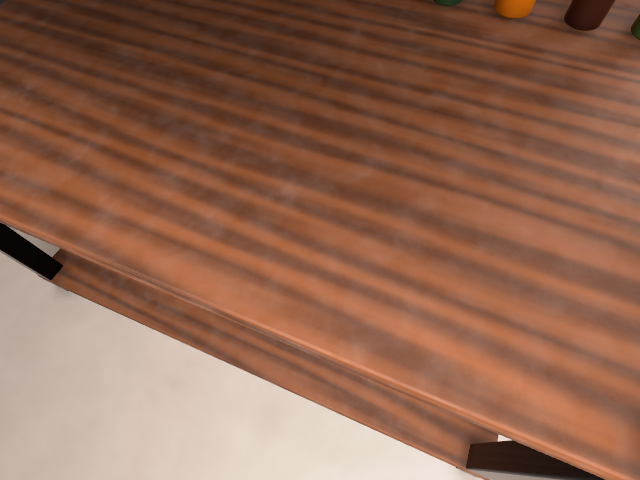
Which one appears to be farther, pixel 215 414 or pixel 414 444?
pixel 215 414

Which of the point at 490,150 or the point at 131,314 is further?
the point at 131,314

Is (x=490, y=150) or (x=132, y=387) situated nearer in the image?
(x=490, y=150)

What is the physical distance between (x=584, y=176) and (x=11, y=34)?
1093 mm

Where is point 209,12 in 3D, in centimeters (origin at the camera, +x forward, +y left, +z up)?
(78.2, 23.2, 47.8)

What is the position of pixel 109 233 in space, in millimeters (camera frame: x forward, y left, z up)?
(513, 290, 9)

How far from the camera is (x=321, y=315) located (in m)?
0.444

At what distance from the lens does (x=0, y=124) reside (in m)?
0.631

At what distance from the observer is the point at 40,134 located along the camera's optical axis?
0.616 metres

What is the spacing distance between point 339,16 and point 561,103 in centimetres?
45.0

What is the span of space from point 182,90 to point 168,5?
0.291 m

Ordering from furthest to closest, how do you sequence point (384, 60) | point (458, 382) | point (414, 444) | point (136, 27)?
point (414, 444) > point (136, 27) > point (384, 60) > point (458, 382)

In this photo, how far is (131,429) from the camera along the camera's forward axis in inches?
38.90

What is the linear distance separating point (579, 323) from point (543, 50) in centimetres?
52.0

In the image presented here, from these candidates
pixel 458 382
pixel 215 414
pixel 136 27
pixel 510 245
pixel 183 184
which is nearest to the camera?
pixel 458 382

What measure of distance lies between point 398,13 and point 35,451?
1.371 metres

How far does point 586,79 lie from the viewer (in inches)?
25.05

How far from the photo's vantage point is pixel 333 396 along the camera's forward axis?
3.044 feet

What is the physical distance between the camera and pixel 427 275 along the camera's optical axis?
46.5cm

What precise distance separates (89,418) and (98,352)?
0.178m

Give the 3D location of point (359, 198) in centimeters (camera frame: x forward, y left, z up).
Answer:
(52.8, -5.6, 5.9)

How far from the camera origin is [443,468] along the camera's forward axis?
92.0cm

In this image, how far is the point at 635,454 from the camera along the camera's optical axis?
14.28 inches
